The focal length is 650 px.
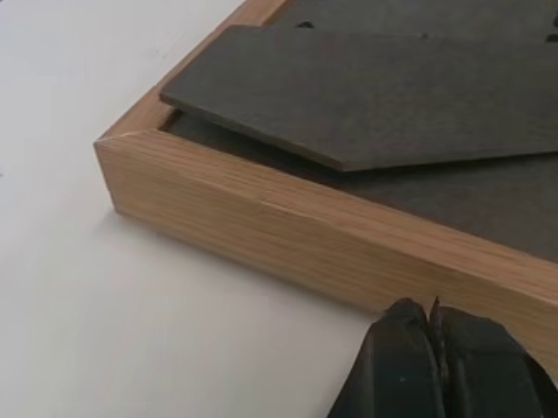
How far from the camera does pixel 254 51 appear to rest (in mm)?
142

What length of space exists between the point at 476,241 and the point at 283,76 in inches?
2.08

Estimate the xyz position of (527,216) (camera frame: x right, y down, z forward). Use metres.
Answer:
(0.045, 0.001, 0.114)

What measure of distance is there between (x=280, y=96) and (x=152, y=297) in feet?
0.16

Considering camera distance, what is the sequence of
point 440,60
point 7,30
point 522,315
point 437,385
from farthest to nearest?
point 7,30
point 440,60
point 522,315
point 437,385

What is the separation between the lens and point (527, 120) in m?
0.13

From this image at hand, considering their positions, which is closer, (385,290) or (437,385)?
(437,385)

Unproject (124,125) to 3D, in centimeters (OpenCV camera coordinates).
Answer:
(-3.0, -1.6, 13.6)

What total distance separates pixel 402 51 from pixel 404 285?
0.06 metres

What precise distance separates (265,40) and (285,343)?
65mm

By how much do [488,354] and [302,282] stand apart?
6.0 centimetres

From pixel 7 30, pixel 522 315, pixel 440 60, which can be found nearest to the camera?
pixel 522 315

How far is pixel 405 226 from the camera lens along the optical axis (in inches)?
4.46

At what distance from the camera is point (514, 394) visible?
6.6 cm

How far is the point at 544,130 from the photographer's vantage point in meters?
0.12

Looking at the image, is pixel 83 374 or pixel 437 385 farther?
pixel 83 374

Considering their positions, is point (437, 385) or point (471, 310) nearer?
point (437, 385)

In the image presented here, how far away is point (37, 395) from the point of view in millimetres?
125

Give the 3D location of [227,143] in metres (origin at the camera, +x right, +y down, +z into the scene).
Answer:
(-0.010, -0.012, 0.131)

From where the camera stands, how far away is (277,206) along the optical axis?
0.390 feet

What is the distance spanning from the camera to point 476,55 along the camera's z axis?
14.3 centimetres

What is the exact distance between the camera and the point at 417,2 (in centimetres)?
17.0

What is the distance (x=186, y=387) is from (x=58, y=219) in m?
0.05
